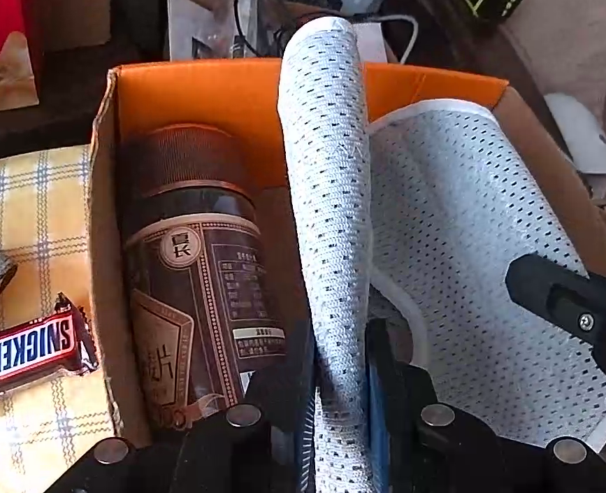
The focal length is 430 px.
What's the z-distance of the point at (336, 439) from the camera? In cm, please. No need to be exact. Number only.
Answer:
10
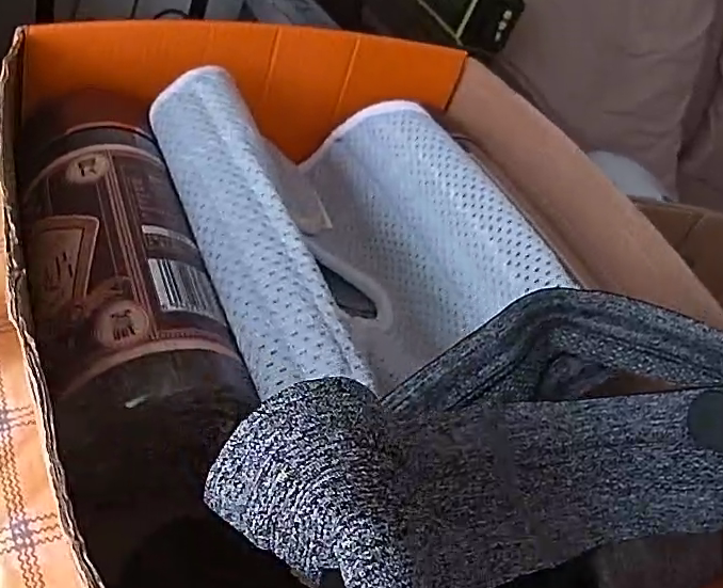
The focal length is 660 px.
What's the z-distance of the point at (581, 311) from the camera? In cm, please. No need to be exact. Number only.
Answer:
20
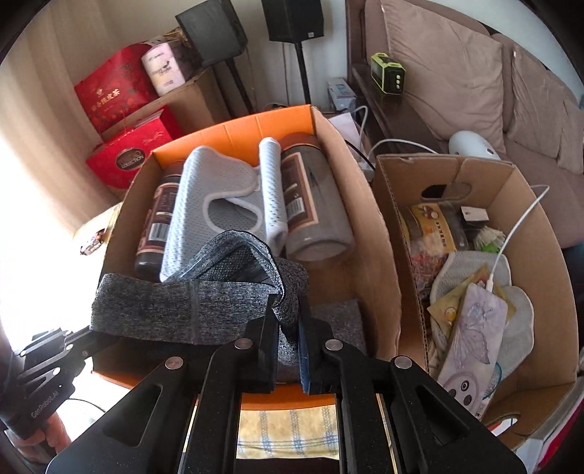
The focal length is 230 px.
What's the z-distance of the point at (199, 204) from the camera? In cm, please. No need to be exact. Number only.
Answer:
22
